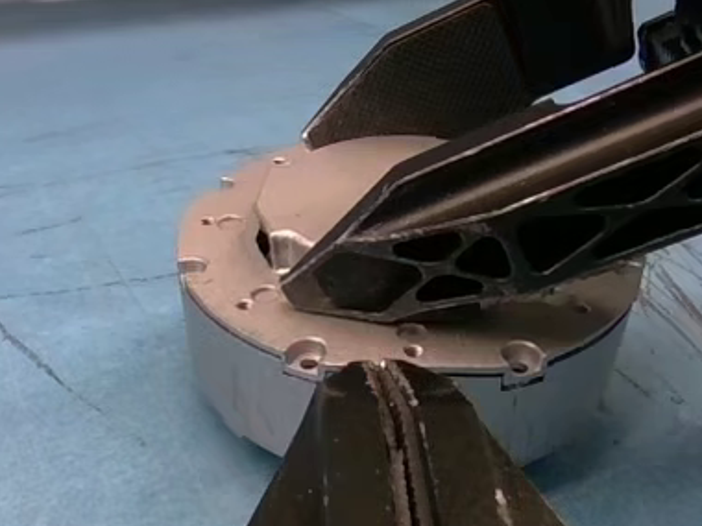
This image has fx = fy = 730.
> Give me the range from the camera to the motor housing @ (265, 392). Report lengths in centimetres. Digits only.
12.7
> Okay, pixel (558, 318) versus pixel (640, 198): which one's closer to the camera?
pixel (640, 198)
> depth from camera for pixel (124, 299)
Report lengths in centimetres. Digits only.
19.6
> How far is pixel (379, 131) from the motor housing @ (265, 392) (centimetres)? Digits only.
7.1
